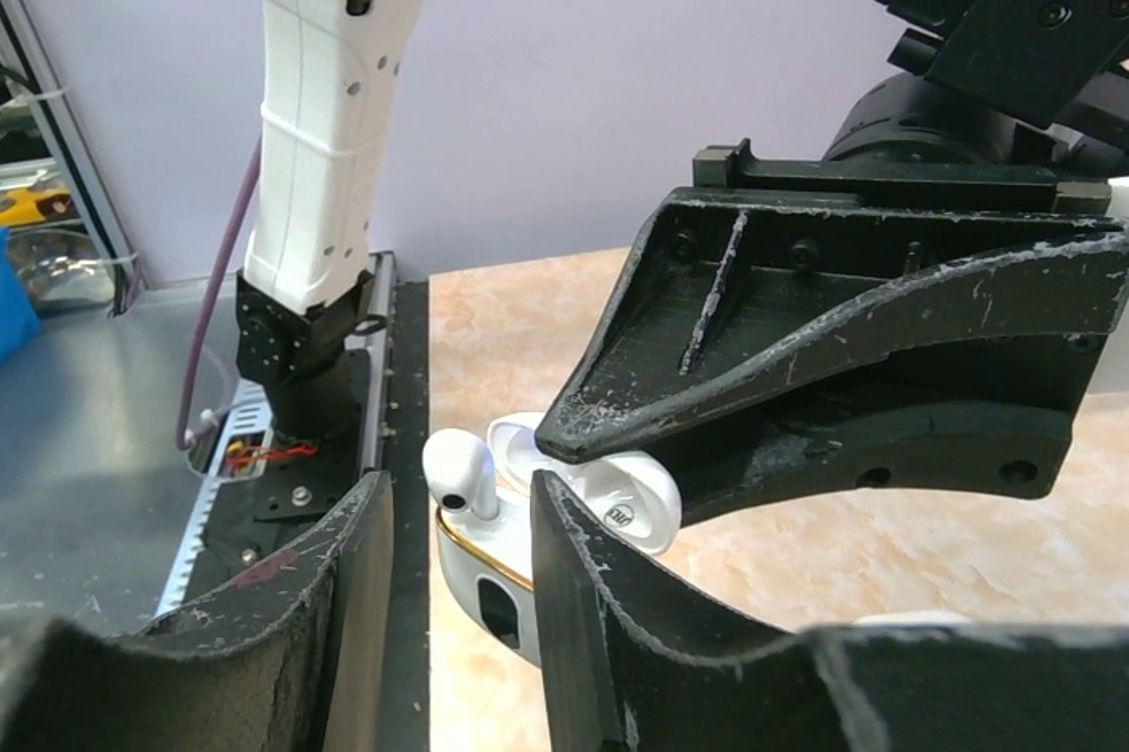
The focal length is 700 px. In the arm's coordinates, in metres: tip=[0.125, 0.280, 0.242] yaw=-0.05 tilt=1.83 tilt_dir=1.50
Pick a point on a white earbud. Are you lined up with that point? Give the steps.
White earbud: pixel (459, 466)
Going straight down, the gripper lands at: (464, 493)
Gap right in the picture ≈ -0.001 m
Gap up in the picture ≈ 0.004 m
Picture right, in the arm's axes = (cos(yaw), sin(yaw)) = (cos(-0.05), sin(-0.05)) = (0.999, -0.050)
Picture up, in the arm's axes = (-sin(yaw), cos(yaw)) = (0.050, 0.999)
Move = gap right × picture right + gap up × picture up = -0.001 × (0.999, -0.050) + 0.004 × (0.050, 0.999) = (-0.001, 0.004) m
New position = tip + move = (0.125, 0.280) + (-0.001, 0.004) = (0.124, 0.284) m
Distance to move = √((-0.001)² + 0.004²) = 0.004 m
Lined up (within 0.02 m)? 0.004 < 0.02, so yes
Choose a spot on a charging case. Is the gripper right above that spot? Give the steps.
Charging case: pixel (620, 483)
Going straight down, the gripper lands at: (464, 493)
Gap right in the picture ≈ 0.034 m
Gap up in the picture ≈ 0.003 m
Picture right, in the arm's axes = (cos(yaw), sin(yaw)) = (cos(-0.05), sin(-0.05)) = (0.999, -0.050)
Picture up, in the arm's axes = (-sin(yaw), cos(yaw)) = (0.050, 0.999)
Move = gap right × picture right + gap up × picture up = 0.034 × (0.999, -0.050) + 0.003 × (0.050, 0.999) = (0.034, 0.001) m
New position = tip + move = (0.125, 0.280) + (0.034, 0.001) = (0.159, 0.281) m
Distance to move = √(0.034² + 0.001²) = 0.034 m
Lined up (within 0.02 m)? 0.034 ≥ 0.02, so no
